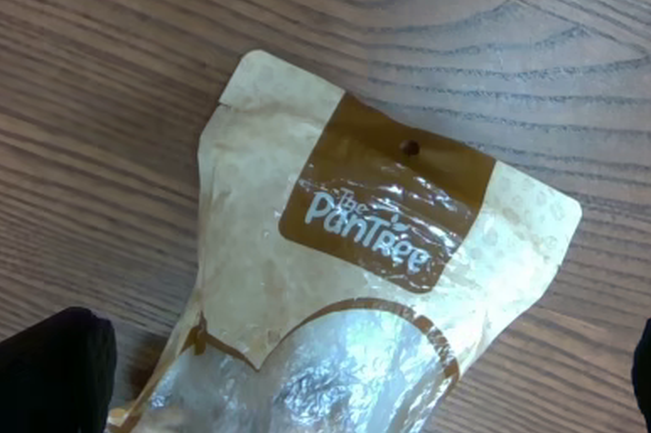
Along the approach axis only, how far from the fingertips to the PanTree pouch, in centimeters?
10.9
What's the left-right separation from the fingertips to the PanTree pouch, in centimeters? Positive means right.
+0.6
